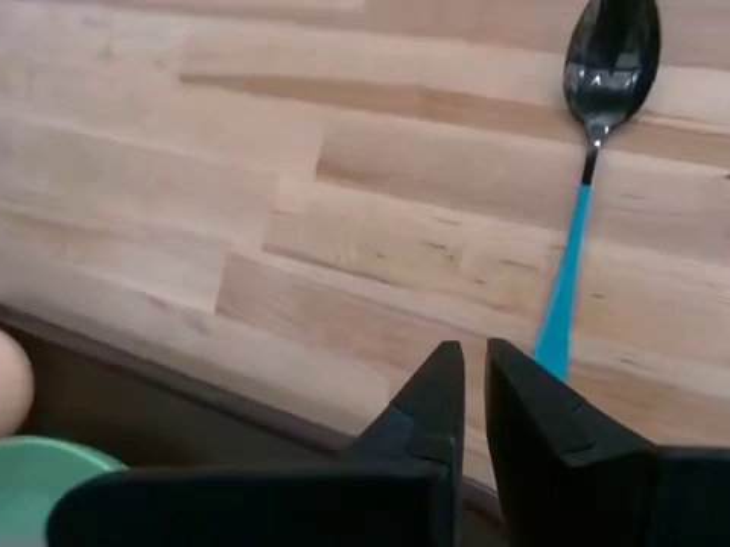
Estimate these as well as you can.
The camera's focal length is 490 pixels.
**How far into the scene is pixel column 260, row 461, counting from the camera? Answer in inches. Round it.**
11 in.

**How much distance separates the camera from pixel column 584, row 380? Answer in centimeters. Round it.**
23 cm.

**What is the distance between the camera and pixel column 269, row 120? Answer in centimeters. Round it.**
30 cm.

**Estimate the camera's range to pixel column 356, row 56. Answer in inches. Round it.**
11 in.

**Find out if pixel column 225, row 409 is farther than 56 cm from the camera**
Nope.

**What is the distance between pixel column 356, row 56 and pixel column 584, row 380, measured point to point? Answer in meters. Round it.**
0.22 m.

